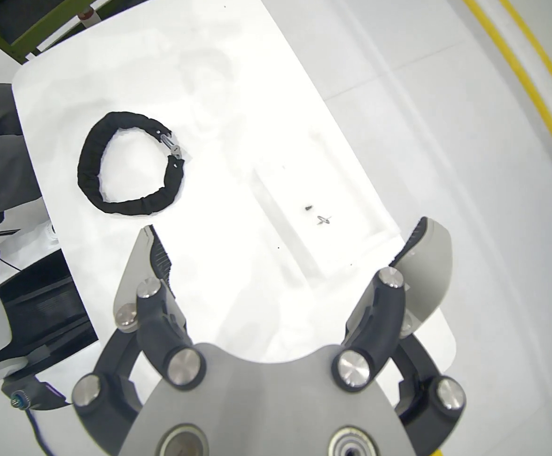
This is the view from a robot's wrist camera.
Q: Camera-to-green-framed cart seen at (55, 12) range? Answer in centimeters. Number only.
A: 58.4
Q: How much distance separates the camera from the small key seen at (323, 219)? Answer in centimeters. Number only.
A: 42.4
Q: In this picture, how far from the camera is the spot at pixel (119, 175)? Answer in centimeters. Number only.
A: 42.6
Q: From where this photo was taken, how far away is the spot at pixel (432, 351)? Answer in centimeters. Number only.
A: 43.1
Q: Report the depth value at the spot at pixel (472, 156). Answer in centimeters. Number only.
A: 113.2
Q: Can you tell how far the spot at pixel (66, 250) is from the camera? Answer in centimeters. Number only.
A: 41.3
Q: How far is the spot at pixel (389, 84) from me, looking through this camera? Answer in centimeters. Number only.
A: 113.9
